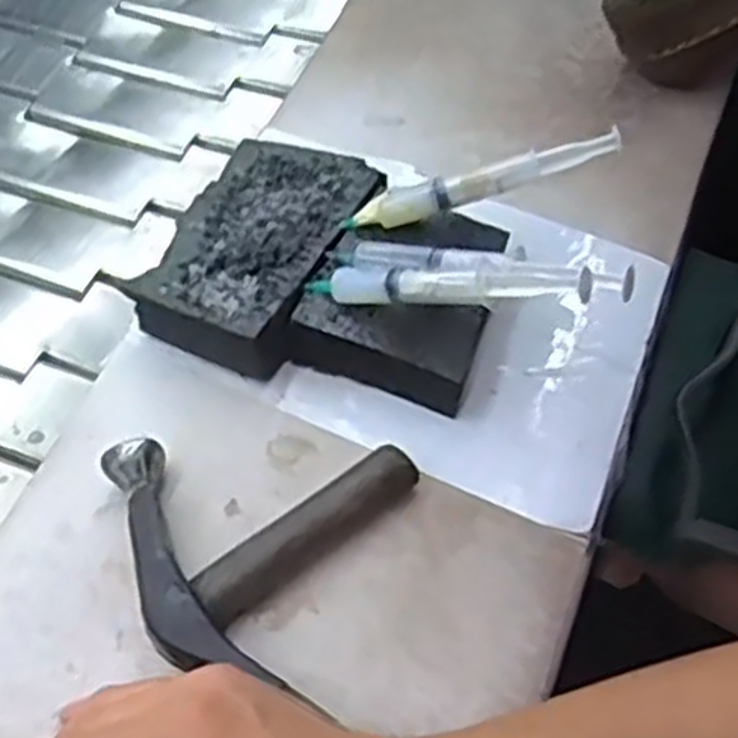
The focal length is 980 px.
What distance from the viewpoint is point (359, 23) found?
2.123ft

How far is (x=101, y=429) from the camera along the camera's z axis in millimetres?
472

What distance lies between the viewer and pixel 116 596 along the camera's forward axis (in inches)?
16.69

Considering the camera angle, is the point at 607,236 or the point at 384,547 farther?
the point at 607,236

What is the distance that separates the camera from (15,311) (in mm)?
592

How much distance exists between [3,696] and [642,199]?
40.7 centimetres

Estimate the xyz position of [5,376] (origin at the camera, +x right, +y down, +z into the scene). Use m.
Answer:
(-0.210, 0.005, 0.564)

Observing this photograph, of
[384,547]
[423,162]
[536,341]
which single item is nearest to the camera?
[384,547]

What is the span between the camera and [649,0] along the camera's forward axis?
56.3 cm

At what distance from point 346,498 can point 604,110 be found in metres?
0.315

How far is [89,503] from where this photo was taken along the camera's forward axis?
45.0 centimetres

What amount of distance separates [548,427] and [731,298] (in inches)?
35.69

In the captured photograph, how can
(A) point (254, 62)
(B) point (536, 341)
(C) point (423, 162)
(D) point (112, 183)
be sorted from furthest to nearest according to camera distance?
(A) point (254, 62) > (D) point (112, 183) > (C) point (423, 162) > (B) point (536, 341)

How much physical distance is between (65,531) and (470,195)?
0.249 metres

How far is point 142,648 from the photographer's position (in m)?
0.411

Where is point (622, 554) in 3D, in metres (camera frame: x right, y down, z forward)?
(0.271, 0.200, 1.053)

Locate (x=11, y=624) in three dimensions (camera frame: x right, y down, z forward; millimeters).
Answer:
(-155, 111, 421)

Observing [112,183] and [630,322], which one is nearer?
[630,322]

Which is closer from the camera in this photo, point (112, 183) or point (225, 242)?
point (225, 242)

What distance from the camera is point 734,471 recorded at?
131.7 cm

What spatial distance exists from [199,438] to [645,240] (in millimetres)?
263

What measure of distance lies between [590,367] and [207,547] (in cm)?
20.7

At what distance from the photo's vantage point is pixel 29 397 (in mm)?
550
